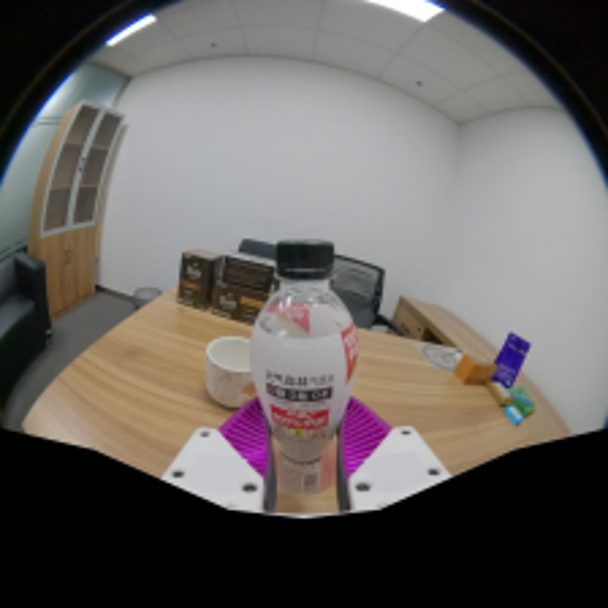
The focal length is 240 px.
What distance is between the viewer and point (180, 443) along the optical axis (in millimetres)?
241

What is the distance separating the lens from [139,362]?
350 mm

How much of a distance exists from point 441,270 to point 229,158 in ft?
6.504

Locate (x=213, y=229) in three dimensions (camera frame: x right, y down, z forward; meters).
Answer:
(-0.722, -0.584, 1.718)

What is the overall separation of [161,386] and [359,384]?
1.309ft

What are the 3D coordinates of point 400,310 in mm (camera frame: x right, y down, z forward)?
(655, 51, 1531)

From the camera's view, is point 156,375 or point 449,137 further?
point 449,137

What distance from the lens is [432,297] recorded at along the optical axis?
73.82 inches

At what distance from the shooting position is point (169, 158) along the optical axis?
1.481 meters

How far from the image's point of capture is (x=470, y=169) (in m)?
1.379

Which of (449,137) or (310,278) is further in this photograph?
(449,137)

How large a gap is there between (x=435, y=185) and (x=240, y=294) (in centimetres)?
195.0

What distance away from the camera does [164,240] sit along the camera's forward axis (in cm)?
171.3

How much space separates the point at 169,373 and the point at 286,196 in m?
1.606

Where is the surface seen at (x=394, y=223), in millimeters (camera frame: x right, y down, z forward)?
(733, -643, 1753)

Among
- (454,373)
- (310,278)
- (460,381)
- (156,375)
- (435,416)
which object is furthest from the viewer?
(454,373)

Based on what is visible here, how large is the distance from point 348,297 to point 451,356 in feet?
2.363

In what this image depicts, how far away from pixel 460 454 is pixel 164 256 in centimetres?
220.5

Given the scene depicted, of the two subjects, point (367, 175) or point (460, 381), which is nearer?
point (460, 381)

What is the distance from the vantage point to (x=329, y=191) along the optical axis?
1663 millimetres

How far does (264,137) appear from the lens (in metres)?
1.493

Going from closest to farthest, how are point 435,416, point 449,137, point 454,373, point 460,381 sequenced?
point 435,416
point 460,381
point 454,373
point 449,137

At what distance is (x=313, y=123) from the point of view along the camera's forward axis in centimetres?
146.9
